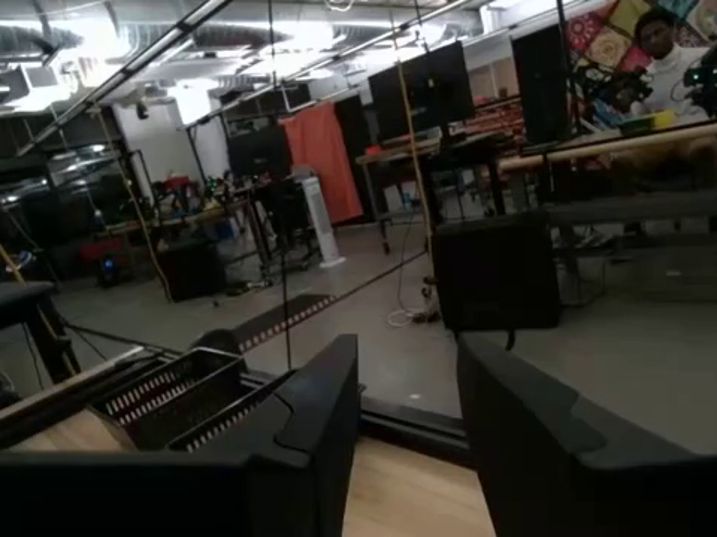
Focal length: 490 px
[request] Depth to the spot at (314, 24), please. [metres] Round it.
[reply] The depth is 4.84 metres.
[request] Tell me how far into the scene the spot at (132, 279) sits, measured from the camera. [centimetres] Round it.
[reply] 559 centimetres.
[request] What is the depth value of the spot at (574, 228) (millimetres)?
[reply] The camera is 2778 millimetres from the spot at (574, 228).
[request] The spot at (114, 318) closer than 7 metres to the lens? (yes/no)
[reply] Yes
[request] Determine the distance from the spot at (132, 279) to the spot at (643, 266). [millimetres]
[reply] Straight line: 5101 millimetres.
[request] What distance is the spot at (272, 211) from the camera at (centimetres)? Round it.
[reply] It's about 481 centimetres away.
